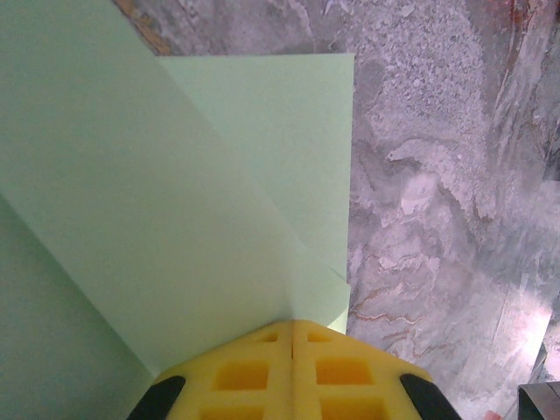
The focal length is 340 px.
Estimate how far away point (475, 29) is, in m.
0.12
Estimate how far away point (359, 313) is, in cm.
11.7
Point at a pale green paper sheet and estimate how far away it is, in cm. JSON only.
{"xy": [146, 205], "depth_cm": 5.8}
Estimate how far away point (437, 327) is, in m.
0.17
